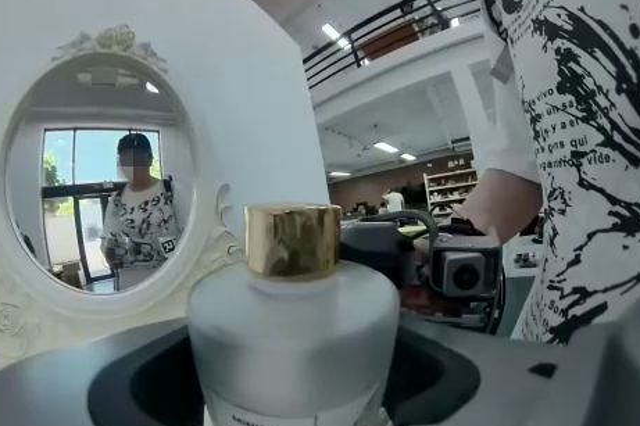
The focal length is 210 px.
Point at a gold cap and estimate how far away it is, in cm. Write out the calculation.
Pixel: (292, 240)
Opposite edges: (292, 204), (292, 278)
Size in the image = 278 - 204 = 74 px
True size ≈ 3.1 cm
Distance from the camera = focal length × true size / size in the image = 210 × 3.1 / 74 = 8.8 cm
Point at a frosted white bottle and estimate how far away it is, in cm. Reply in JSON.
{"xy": [292, 372], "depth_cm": 6.5}
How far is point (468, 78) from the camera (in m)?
1.587
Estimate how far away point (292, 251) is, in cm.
8.5
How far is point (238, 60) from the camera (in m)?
0.664
